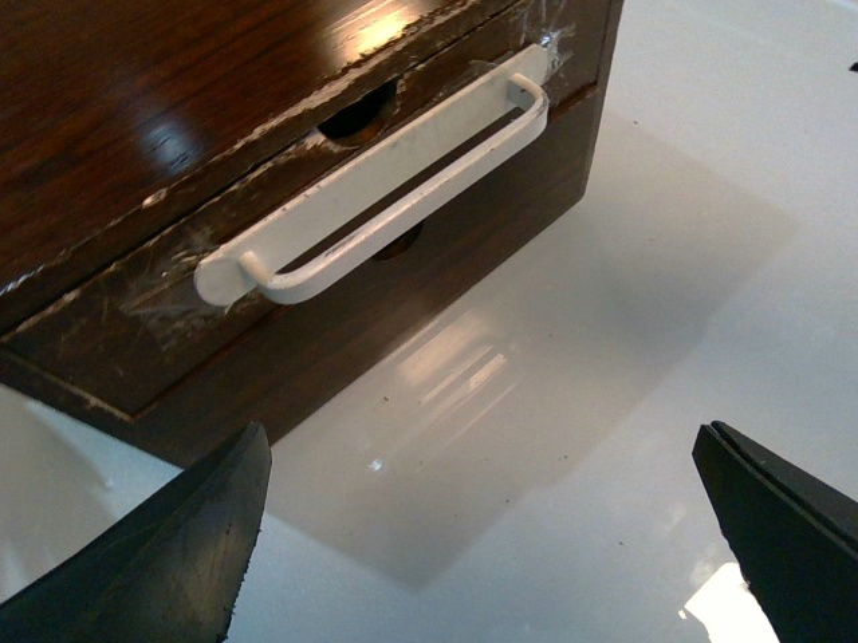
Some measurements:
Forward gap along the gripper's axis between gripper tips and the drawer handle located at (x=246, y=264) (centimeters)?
12.1 cm
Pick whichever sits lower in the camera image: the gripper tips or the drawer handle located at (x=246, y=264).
the gripper tips
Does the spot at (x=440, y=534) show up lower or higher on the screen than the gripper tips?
lower
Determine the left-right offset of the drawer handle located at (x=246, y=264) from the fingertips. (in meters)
left 0.082 m
